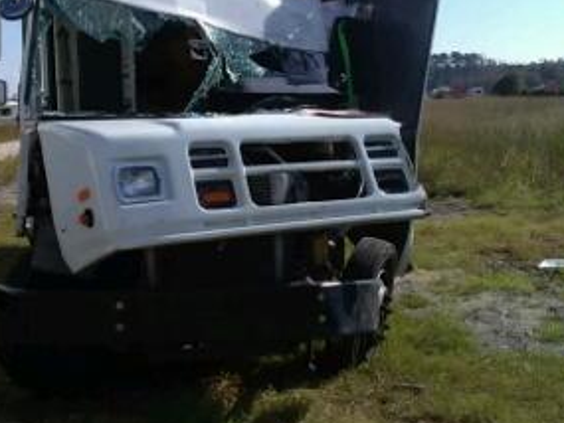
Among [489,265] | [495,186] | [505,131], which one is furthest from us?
[505,131]

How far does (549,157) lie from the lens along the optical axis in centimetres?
1835

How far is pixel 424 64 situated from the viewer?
7635mm

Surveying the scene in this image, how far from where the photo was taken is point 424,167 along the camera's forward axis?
702 inches

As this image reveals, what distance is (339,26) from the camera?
8.21 metres

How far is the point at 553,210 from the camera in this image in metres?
14.2

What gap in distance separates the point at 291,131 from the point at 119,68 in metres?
2.00

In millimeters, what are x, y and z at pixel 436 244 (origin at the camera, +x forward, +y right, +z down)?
(11023, 1619, 346)

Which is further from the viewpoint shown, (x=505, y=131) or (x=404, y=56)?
(x=505, y=131)

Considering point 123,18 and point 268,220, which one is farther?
point 123,18

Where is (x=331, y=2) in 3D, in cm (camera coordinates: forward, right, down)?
(844, 40, -169)

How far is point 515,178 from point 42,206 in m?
12.5

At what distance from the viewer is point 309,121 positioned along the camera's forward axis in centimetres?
538

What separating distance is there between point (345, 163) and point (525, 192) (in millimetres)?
10910

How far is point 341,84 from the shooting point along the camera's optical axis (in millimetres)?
7938

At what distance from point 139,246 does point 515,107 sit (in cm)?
2441

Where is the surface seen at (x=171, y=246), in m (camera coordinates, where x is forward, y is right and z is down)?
(4.81, -0.52, 0.16)

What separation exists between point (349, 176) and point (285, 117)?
0.46 meters

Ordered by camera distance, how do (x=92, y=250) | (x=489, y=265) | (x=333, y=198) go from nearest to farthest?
1. (x=92, y=250)
2. (x=333, y=198)
3. (x=489, y=265)

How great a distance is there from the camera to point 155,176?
462cm

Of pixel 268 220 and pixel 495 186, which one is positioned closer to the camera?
pixel 268 220

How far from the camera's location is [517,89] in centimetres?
5422

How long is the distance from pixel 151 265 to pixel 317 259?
94cm
